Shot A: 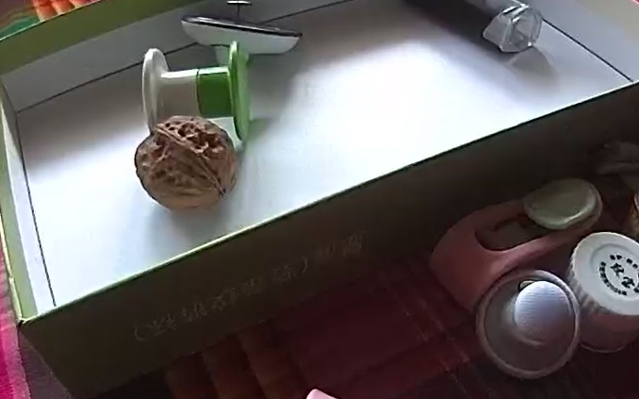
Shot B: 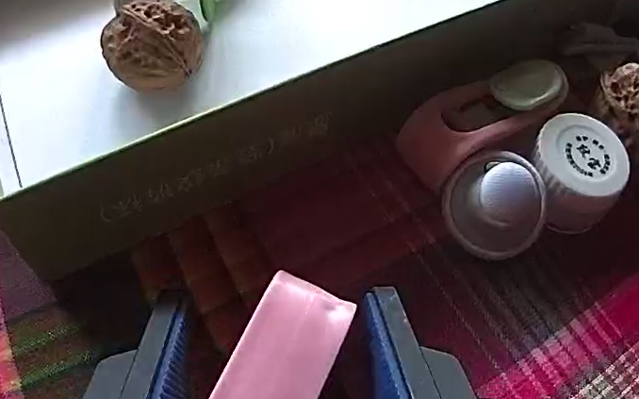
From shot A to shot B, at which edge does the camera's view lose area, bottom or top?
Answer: top
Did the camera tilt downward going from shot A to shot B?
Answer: yes
